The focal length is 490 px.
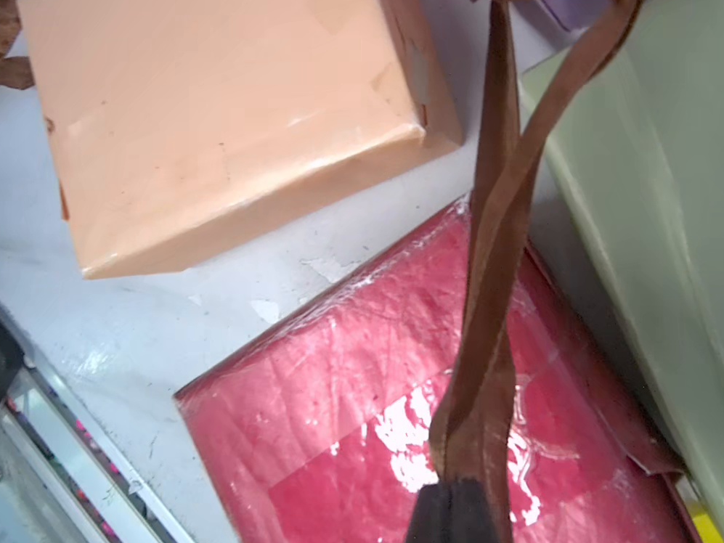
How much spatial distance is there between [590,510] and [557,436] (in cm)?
2.1

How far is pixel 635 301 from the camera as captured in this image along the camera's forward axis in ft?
0.443

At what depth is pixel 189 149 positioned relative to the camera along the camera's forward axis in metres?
0.205

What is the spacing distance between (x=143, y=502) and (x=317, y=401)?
209 mm

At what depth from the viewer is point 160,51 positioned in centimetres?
21.0

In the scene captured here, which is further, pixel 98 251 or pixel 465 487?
pixel 98 251

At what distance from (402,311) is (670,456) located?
3.76 inches

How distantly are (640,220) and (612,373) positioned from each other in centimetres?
5.1

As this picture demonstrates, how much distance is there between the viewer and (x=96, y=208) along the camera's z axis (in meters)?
0.230

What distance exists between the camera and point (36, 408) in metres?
0.355

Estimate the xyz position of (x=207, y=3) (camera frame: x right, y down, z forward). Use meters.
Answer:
(-0.059, -0.098, 0.198)

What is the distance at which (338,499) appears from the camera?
17.1 centimetres

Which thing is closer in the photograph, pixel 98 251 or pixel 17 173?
pixel 98 251

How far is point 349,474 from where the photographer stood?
0.169 metres

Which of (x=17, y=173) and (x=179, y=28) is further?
(x=17, y=173)

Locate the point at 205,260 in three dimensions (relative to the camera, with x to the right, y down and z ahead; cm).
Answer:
(-7.9, -0.7, 27.4)

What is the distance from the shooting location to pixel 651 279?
0.133 meters
